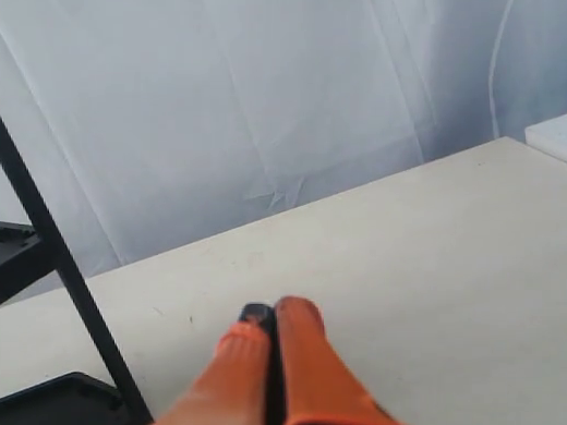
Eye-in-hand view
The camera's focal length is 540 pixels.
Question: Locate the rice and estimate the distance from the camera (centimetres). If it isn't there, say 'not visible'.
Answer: not visible

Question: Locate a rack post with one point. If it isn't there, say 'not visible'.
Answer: (35, 221)

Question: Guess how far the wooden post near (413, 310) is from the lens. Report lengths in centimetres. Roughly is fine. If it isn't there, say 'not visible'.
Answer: not visible

